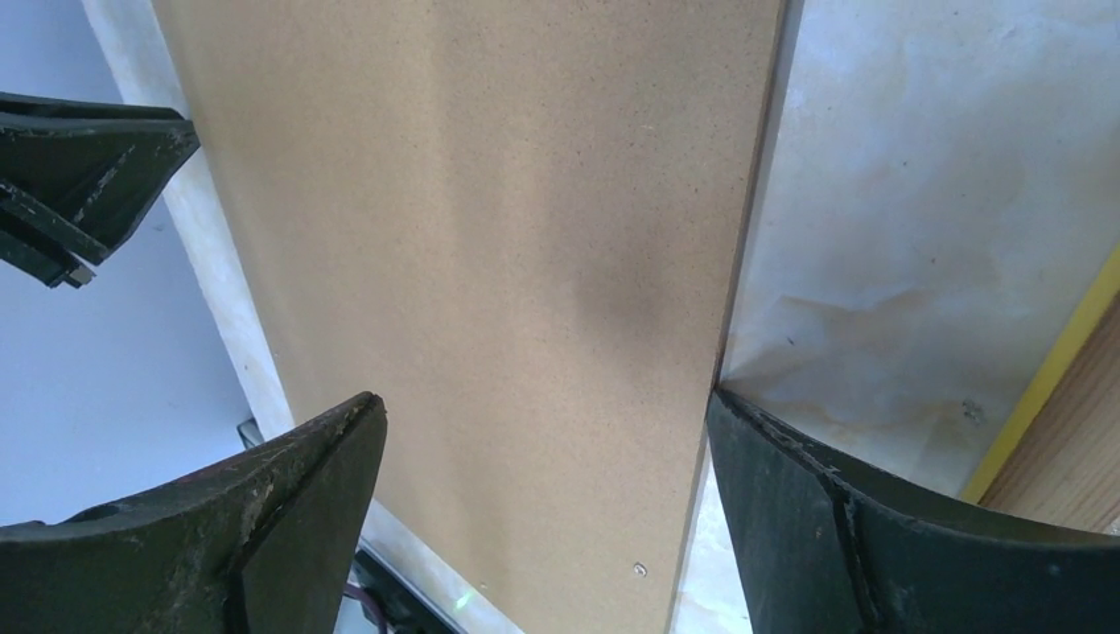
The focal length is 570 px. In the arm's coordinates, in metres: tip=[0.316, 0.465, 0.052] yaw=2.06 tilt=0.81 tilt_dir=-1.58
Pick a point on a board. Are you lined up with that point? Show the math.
Board: pixel (480, 155)
Where the gripper would land if it went straight down: (613, 355)
Error right in the picture ~ -0.049 m
Error up in the picture ~ 0.050 m
Picture right, in the arm's axes = (cos(yaw), sin(yaw)) = (cos(2.06), sin(2.06)) = (-0.470, 0.883)
Picture up, in the arm's axes = (-sin(yaw), cos(yaw)) = (-0.883, -0.470)
Move = error right * picture right + error up * picture up = -0.049 * (-0.470, 0.883) + 0.050 * (-0.883, -0.470) = (-0.021, -0.067) m
Target = tip + move = (0.316, 0.465) + (-0.021, -0.067) = (0.295, 0.398) m
Distance to move = sqrt((-0.021)**2 + (-0.067)**2) = 0.070 m
Lined up (within 0.02 m)? 0.070 >= 0.02, so no
